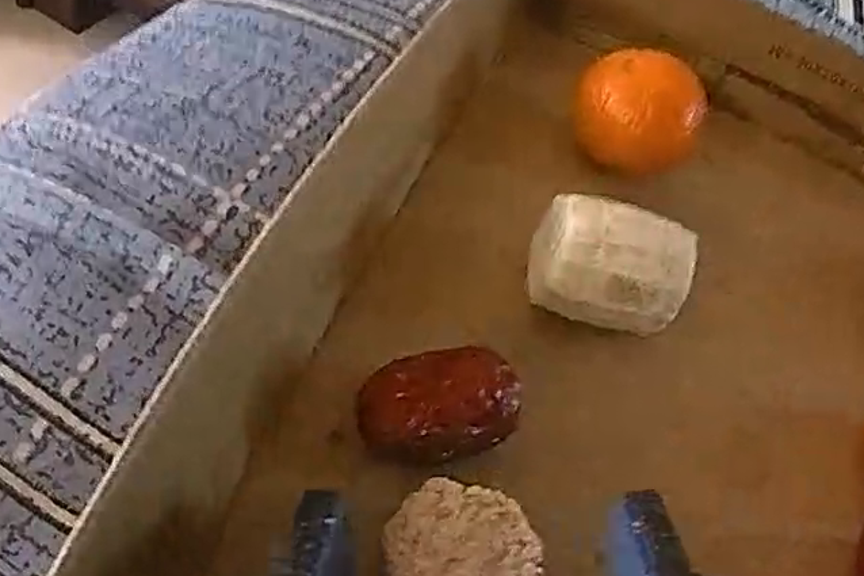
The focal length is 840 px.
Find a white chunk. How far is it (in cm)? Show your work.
Position in the image: (618, 267)
Edges: (533, 243), (689, 286)
Span in pixels = √((689 - 533)² + (286 - 243)²) = 162 px
True span ≈ 3.4 cm
Distance from the camera = focal length × true span / span in pixels = 840 × 3.4 / 162 = 17.6 cm
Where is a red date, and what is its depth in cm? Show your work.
Position in the image: (429, 408)
Edges: (357, 426), (520, 385)
Span in pixels = √((520 - 357)² + (426 - 385)²) = 168 px
True span ≈ 3.0 cm
Distance from the camera = focal length × true span / span in pixels = 840 × 3.0 / 168 = 15.0 cm
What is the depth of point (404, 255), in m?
0.181
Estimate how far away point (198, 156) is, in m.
0.179
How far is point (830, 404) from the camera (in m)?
0.189
